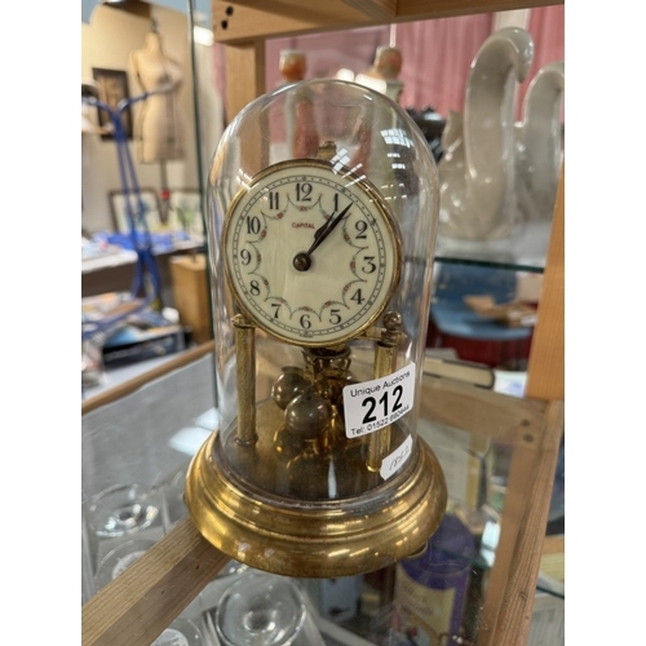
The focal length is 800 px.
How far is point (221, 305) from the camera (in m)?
0.550
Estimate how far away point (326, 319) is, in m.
0.468
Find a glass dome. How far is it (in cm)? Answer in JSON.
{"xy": [318, 328], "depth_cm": 46.9}
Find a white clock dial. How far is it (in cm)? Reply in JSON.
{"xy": [312, 252], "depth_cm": 46.3}
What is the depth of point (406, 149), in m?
0.501
